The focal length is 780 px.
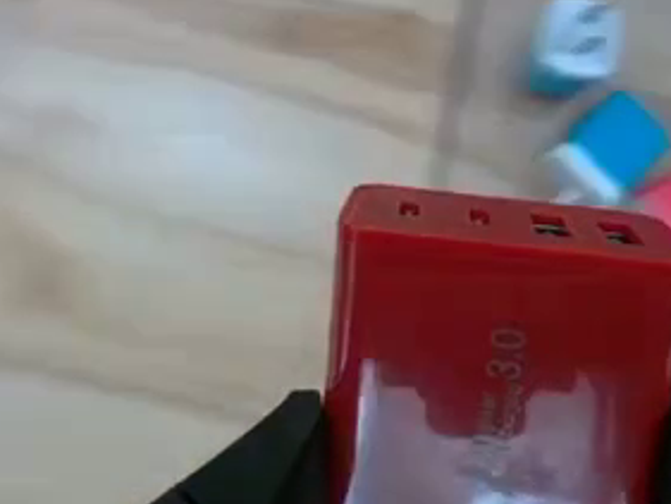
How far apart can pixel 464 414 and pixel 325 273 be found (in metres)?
0.23

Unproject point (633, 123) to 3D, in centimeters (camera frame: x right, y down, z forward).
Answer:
(11.7, -5.1, 29.5)

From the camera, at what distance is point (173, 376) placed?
31.7cm

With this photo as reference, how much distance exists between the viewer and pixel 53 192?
1.049ft

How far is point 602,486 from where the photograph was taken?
0.301 feet

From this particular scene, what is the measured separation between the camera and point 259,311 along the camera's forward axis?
1.051ft

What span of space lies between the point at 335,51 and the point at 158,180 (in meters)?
0.09

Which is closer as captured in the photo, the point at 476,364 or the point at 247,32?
the point at 476,364

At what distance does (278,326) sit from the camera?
320 millimetres

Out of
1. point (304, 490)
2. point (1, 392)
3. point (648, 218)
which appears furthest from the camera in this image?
point (1, 392)

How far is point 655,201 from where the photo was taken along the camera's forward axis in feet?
0.97

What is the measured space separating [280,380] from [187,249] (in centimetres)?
6.5

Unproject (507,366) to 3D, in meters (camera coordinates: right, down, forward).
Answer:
(0.021, 0.014, 0.090)

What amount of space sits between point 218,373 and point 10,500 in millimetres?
93

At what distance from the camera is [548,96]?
329 mm

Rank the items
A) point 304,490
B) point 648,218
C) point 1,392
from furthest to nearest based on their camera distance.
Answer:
point 1,392, point 648,218, point 304,490

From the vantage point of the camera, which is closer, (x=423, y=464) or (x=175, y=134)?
(x=423, y=464)

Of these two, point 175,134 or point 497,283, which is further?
point 175,134

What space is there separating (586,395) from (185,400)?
0.25 m

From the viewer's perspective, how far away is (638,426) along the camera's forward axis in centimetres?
9.0

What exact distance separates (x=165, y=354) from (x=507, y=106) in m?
0.18

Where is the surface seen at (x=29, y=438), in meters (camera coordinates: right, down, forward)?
(-0.119, 0.073, 0.312)

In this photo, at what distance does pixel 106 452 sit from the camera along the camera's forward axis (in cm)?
31.3
